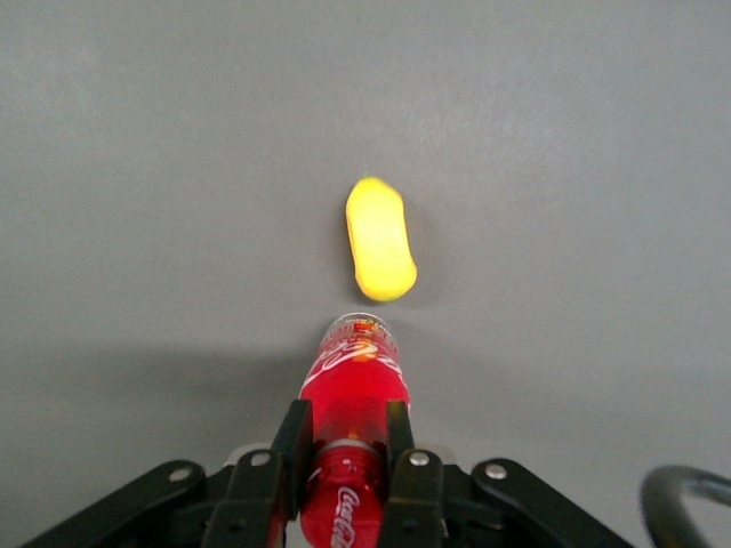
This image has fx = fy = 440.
### If you index the photo as a matrix with rows counted from the top, does the small red coke bottle at (x=352, y=394) sit in an earlier row than the yellow lemon?
No

### Rebuilding this photo as paper cutout layers, should the small red coke bottle at (x=352, y=394) be placed behind the yellow lemon?
No

